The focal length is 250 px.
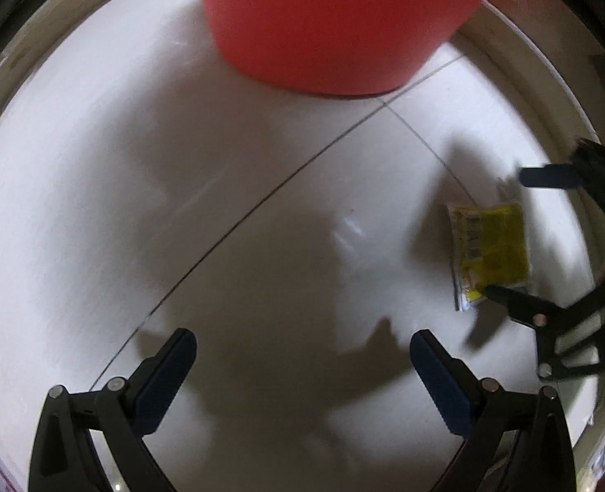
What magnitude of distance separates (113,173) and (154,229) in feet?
0.17

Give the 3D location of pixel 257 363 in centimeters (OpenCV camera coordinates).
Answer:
(-2.2, 5.6, 10.9)

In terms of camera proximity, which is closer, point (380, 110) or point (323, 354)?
point (323, 354)

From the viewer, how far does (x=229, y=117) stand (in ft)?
0.41

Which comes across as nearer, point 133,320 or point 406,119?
point 133,320

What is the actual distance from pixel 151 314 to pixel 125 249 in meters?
0.04

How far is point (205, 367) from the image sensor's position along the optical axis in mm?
106

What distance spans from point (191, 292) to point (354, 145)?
11.3 cm

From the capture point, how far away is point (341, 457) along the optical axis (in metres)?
0.11

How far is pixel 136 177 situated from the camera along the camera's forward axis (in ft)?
0.38

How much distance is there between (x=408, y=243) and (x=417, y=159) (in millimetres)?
51

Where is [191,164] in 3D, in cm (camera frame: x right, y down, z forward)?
(-5.9, -4.4, 12.0)

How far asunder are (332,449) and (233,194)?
148 millimetres

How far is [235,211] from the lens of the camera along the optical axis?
0.12 metres

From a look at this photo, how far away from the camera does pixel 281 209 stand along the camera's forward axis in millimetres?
120

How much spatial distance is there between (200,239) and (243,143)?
2.17 inches

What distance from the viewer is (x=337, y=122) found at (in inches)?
5.11

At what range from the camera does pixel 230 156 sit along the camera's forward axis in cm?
12.2

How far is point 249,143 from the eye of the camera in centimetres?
12.4

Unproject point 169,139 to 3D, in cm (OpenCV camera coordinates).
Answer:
(-7.5, -6.1, 12.0)
